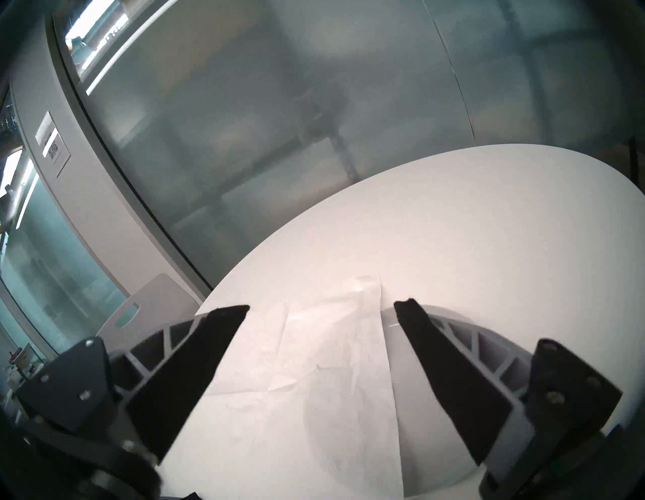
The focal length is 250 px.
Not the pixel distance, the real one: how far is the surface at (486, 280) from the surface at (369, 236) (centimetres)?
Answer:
24.9 centimetres
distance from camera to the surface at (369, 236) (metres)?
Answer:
0.489 metres
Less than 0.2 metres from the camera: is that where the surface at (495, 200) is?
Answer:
no
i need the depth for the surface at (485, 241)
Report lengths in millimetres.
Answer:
317 millimetres
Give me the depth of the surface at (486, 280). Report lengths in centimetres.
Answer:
26.6 centimetres
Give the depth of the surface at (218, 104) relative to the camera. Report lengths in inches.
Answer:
33.4 inches
